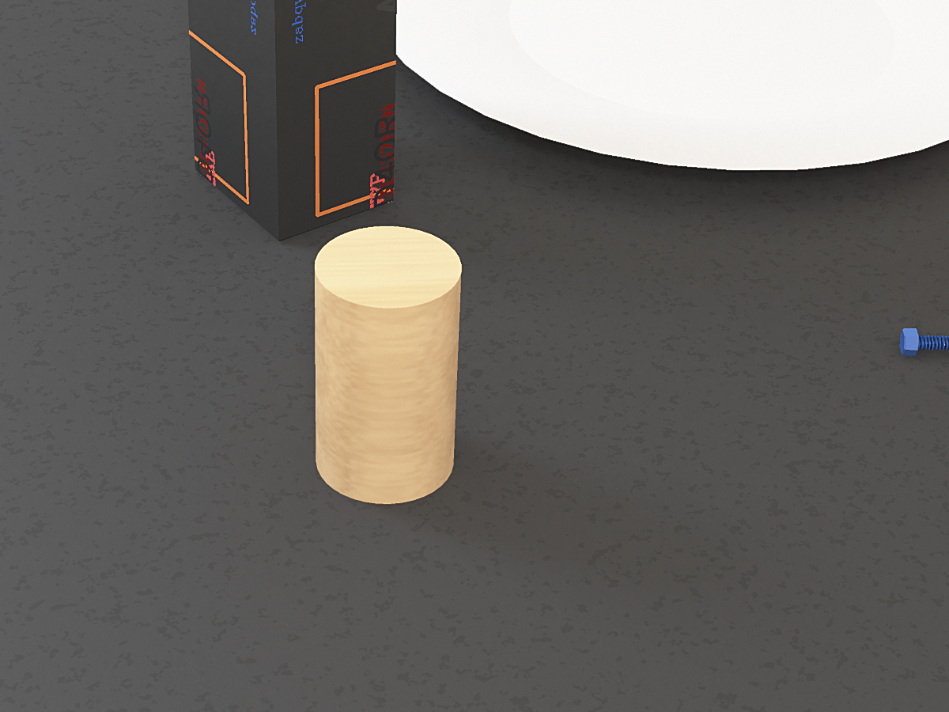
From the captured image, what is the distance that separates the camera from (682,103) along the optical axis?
676mm

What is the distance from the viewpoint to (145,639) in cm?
48.3

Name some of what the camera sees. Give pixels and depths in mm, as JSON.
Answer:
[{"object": "cylinder", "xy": [386, 362], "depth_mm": 498}]

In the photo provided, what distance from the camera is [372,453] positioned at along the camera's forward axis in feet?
1.687

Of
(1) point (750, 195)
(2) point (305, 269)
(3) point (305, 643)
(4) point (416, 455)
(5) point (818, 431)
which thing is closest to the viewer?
(3) point (305, 643)

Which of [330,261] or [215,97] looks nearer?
[330,261]

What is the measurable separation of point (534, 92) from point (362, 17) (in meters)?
0.090

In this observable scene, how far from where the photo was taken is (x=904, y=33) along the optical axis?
0.716m

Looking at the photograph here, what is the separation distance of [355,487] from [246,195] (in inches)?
5.05

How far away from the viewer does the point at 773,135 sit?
0.648 metres

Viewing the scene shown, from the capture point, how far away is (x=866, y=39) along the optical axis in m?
0.714

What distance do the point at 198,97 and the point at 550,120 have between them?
10.3 cm

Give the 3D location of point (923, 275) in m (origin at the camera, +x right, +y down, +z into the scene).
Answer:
(0.125, -0.022, 0.611)

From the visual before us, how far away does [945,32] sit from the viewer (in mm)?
708

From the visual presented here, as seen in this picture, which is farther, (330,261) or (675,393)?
(675,393)

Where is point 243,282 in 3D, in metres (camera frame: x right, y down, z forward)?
(-0.063, -0.020, 0.596)

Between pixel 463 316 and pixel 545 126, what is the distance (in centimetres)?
8.3

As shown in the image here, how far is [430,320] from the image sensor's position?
495 millimetres
